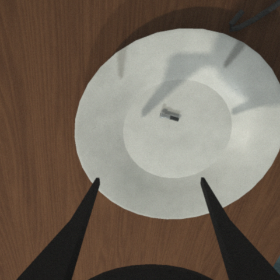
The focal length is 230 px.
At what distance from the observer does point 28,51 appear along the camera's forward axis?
19.0 cm

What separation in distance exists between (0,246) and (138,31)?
307mm

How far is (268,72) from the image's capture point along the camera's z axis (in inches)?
6.82

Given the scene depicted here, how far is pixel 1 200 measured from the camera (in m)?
0.26

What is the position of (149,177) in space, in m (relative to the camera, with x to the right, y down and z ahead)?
(0.010, 0.040, 0.242)

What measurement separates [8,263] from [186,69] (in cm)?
33.7

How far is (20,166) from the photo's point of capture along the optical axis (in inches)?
9.53

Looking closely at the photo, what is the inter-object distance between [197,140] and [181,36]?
0.330ft

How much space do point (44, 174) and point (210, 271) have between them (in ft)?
0.89

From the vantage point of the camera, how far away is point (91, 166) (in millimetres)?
216

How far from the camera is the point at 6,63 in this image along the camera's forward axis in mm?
195

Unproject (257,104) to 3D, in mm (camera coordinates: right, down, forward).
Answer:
(104, -32, 194)

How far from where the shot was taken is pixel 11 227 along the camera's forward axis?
0.930 feet

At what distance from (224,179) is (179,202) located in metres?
0.05

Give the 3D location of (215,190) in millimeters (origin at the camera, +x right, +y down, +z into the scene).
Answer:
(81, 54, 239)

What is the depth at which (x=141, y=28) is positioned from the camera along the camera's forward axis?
181 mm

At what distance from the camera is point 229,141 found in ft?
0.73
